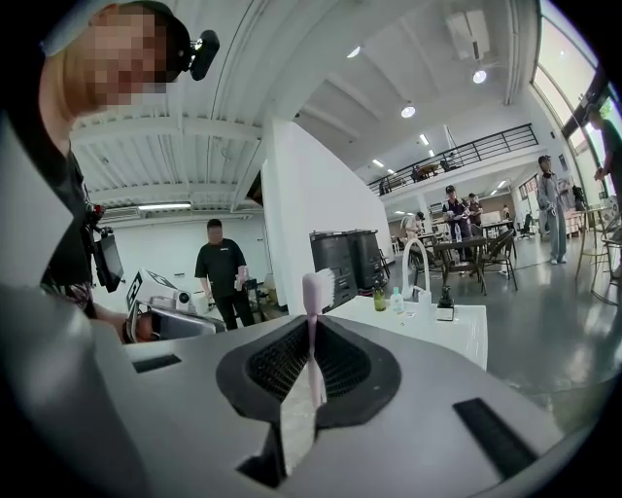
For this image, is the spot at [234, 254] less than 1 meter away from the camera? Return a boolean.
False
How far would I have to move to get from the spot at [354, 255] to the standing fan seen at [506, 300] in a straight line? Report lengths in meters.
I'd need a view that shows the standing fan, and this one doesn't.
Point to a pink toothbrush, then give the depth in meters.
[313, 308], 0.1 meters
